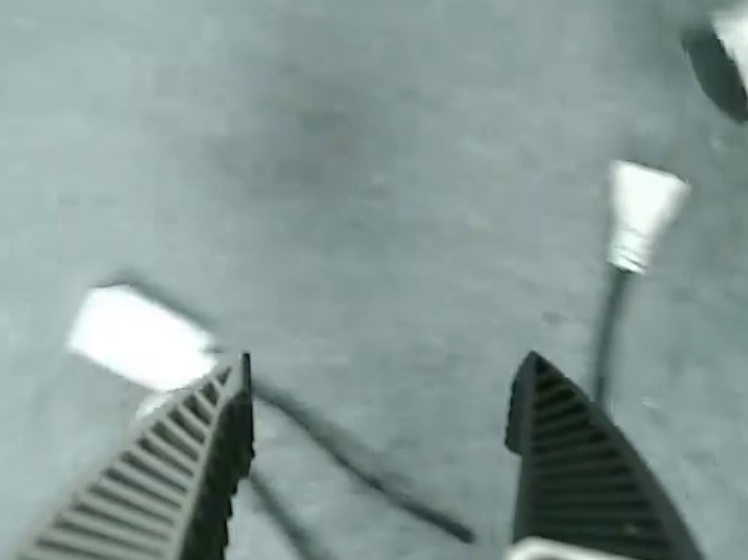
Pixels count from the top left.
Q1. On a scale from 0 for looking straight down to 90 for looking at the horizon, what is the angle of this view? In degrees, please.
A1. 9

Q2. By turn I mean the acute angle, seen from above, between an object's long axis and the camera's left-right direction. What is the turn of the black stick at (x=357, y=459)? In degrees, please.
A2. 34

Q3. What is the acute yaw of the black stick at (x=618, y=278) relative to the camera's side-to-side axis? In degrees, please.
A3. 77

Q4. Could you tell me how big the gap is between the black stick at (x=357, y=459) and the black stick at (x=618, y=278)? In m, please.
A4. 0.072

